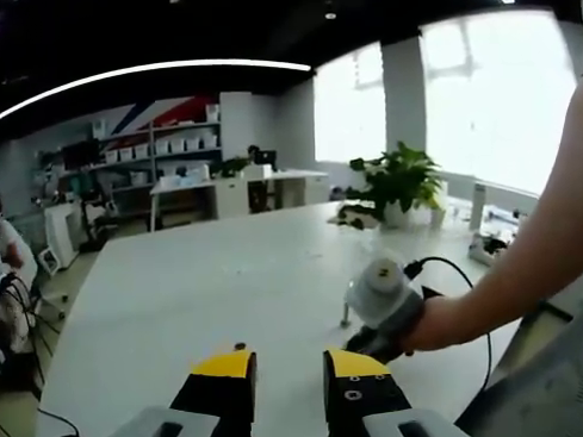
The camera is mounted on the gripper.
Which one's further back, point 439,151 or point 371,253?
Point 439,151.
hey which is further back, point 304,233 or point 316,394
Point 304,233.
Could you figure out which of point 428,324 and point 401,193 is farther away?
Point 401,193.
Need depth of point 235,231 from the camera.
1008 millimetres.
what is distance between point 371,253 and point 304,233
285 millimetres.
